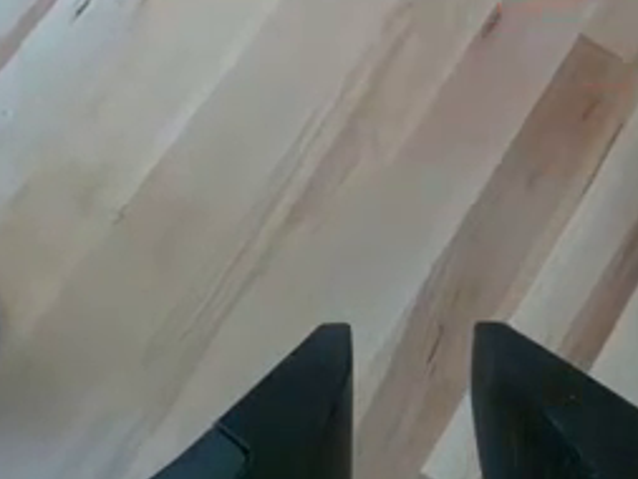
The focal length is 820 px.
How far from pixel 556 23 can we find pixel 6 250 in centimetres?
29.2

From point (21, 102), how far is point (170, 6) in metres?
0.085

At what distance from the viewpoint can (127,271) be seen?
0.378m

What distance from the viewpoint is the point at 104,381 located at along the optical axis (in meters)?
0.368

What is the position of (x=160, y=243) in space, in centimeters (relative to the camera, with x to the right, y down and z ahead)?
(-7.3, 0.2, 38.1)

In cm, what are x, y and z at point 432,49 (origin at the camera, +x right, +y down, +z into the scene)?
(5.7, -9.6, 40.8)

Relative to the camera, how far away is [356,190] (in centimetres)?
39.2

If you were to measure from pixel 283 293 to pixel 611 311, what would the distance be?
0.515 ft

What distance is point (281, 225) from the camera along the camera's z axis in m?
0.386

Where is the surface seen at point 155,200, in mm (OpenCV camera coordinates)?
(-76, -18, 385)

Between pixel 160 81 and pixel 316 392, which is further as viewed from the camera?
pixel 160 81

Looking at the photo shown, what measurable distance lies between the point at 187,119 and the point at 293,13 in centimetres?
7.6

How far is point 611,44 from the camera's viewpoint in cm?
41.5

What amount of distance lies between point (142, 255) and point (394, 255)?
0.384 ft

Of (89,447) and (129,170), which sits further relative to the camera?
(129,170)

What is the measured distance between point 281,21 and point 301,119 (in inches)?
2.06

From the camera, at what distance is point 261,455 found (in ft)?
0.227

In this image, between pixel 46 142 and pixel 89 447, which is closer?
pixel 89 447

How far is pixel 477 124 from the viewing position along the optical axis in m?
0.402

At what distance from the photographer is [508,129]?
1.321 feet

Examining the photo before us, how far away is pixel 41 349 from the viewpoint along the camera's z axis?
1.209 feet

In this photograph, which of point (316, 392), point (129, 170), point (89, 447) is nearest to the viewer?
point (316, 392)

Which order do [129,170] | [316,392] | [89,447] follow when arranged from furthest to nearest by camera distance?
[129,170] → [89,447] → [316,392]
